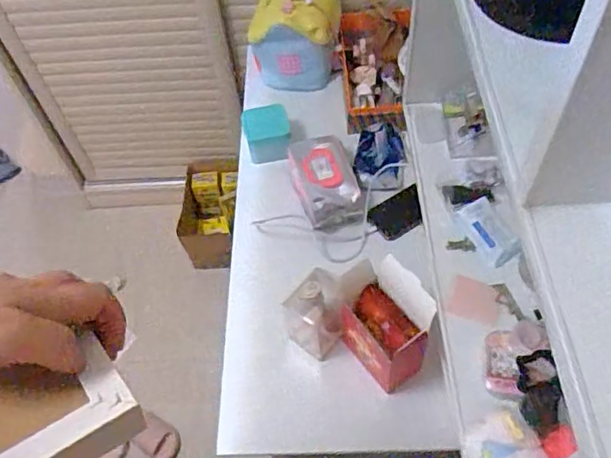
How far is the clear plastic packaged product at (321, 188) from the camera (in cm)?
115.2
